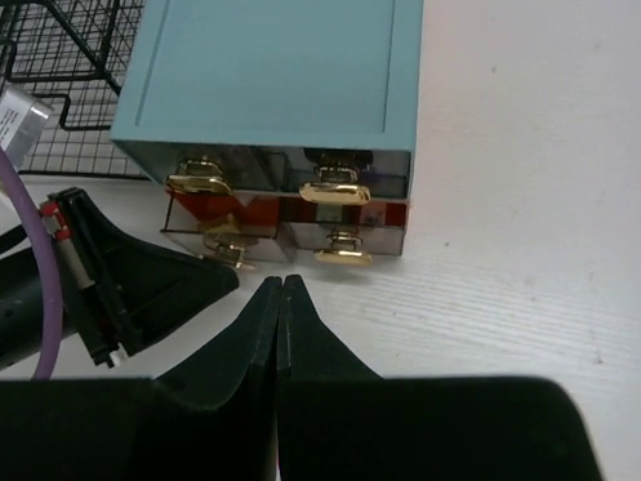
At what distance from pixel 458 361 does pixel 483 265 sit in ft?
0.23

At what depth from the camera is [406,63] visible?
25.6cm

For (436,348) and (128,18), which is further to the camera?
(128,18)

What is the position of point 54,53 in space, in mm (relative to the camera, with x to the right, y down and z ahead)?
(-260, -183, 479)

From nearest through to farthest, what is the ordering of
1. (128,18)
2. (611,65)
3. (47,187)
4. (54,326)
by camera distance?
(54,326)
(611,65)
(47,187)
(128,18)

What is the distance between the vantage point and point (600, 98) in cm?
39.6

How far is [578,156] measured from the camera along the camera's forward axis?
0.38m

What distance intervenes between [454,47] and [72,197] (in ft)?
1.06

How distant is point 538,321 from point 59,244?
0.30 meters

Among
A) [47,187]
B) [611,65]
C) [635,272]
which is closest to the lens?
[635,272]

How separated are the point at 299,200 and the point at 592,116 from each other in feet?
0.79

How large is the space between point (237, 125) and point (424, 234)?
0.18 m

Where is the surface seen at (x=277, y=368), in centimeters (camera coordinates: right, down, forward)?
(-0.7, 2.1, 8.3)

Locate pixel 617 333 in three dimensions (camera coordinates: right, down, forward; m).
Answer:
(0.197, 0.062, 0.346)

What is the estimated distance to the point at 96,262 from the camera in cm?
27.2

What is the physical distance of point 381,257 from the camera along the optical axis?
384mm

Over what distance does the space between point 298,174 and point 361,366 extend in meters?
0.22

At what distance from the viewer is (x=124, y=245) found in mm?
288

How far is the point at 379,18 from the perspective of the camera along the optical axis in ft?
0.88

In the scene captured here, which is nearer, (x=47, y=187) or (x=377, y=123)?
(x=377, y=123)

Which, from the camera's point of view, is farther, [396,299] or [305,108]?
[396,299]

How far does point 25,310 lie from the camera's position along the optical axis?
256 mm

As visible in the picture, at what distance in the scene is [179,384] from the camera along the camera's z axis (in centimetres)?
7.2
